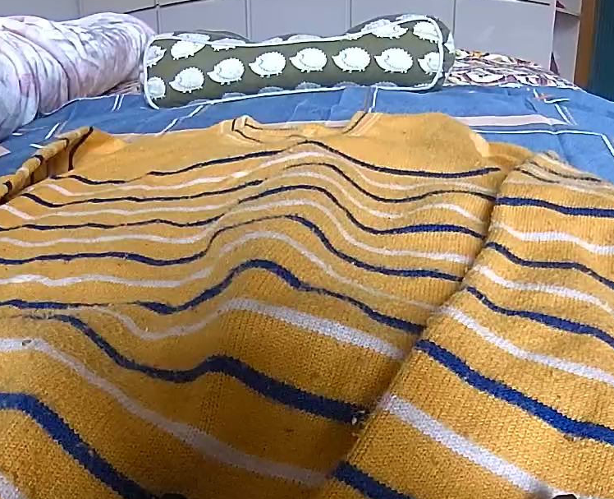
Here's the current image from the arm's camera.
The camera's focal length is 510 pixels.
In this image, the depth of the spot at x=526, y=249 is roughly 206 mm.
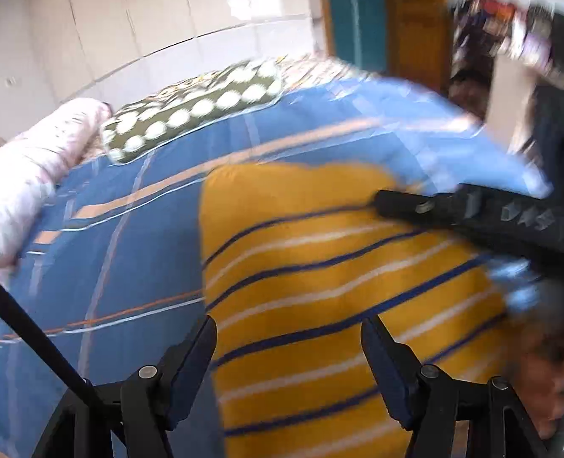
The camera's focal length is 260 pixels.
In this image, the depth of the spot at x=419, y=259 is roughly 160 mm.
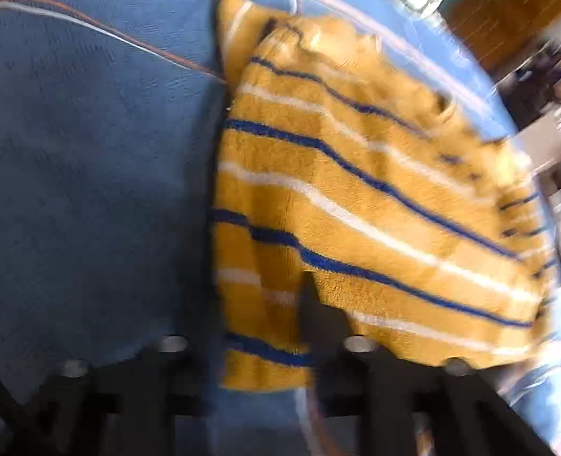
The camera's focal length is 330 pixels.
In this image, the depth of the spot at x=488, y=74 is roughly 1991 mm.
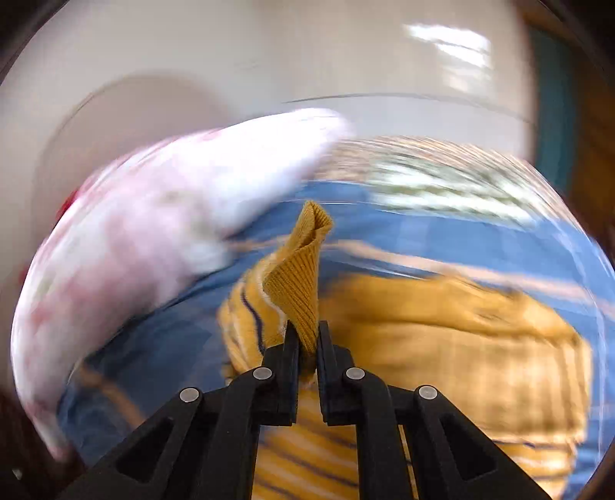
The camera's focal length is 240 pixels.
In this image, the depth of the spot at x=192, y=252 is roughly 373 mm.
